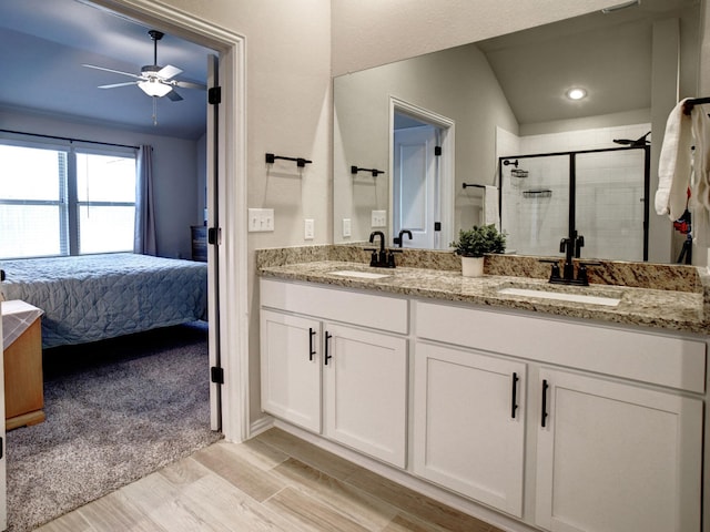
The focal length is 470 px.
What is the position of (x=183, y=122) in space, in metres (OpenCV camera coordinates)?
(-2.41, -2.02, 6.55)

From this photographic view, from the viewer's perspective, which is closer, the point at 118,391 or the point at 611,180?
the point at 611,180

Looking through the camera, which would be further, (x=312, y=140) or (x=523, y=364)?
(x=312, y=140)

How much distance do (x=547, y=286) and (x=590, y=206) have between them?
40cm

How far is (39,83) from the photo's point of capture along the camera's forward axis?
16.1 feet

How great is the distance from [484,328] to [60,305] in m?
2.96

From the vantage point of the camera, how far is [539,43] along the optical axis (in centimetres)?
198

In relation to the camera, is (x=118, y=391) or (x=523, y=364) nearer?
(x=523, y=364)

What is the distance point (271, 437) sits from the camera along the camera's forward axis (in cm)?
234

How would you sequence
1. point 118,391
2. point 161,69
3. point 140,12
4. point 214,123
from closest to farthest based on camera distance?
point 140,12 < point 214,123 < point 118,391 < point 161,69

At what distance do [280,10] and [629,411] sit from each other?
2277 mm

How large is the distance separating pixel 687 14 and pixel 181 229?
6.68 meters

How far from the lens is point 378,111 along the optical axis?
2582 millimetres

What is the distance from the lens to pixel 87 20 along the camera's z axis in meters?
3.91

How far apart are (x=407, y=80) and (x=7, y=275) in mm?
3162

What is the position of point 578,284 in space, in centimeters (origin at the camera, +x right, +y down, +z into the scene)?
(88, 7, 183)

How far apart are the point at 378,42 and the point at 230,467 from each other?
2202mm

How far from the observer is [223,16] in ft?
6.77

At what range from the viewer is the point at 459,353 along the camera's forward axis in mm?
1643

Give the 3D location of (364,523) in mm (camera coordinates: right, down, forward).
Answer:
(34, 938, 1695)

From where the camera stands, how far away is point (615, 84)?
1.83 meters

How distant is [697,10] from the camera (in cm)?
163

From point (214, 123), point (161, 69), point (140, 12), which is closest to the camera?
point (140, 12)
